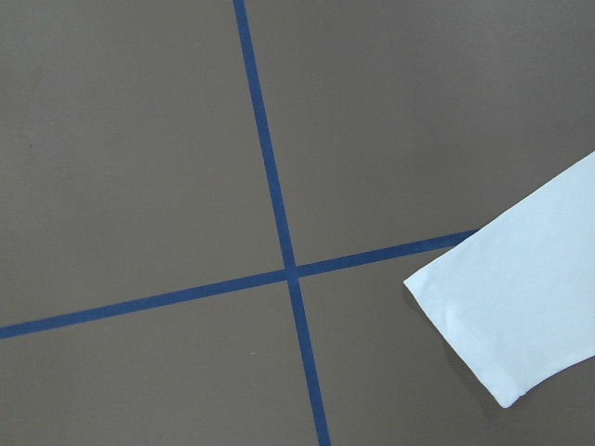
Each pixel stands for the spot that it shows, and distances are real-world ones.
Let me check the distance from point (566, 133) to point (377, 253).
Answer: 19.6 centimeters
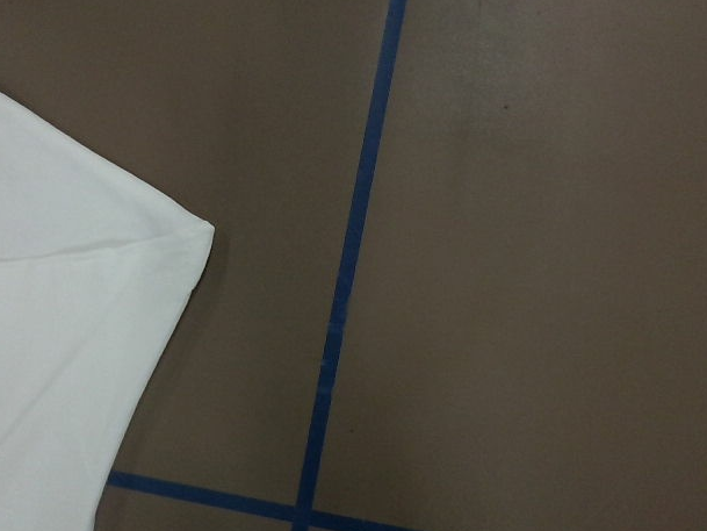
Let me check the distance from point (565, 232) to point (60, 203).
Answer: 30.8 centimeters
